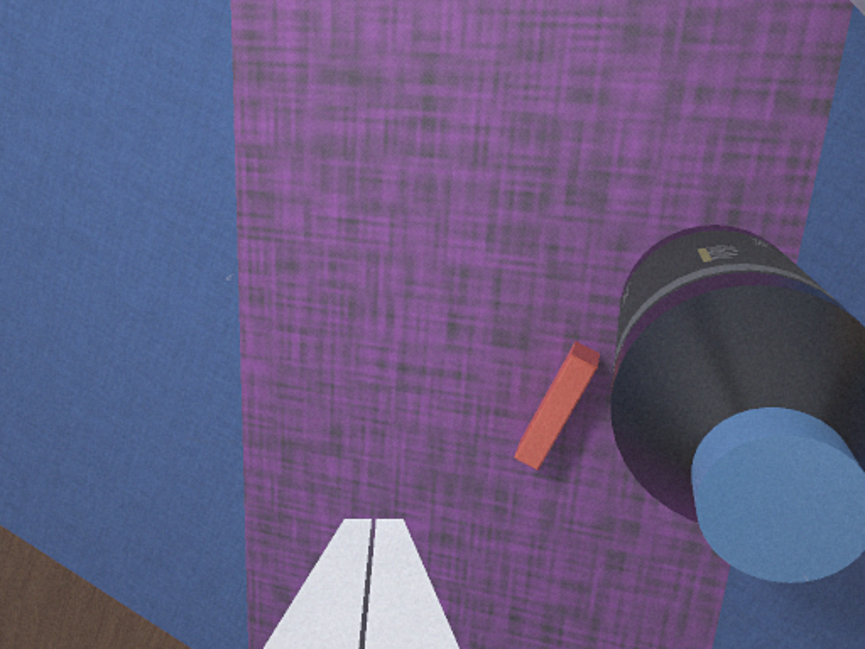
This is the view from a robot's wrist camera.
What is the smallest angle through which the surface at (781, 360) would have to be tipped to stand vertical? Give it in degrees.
33 deg
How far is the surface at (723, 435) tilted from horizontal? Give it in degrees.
88 deg
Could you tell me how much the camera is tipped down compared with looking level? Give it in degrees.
67 deg
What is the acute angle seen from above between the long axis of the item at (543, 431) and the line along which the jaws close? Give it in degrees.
66 deg
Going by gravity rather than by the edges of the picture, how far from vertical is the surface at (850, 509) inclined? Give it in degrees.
90 deg
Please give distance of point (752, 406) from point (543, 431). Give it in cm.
13.8 cm
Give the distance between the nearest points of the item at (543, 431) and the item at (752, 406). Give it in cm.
1.2 cm
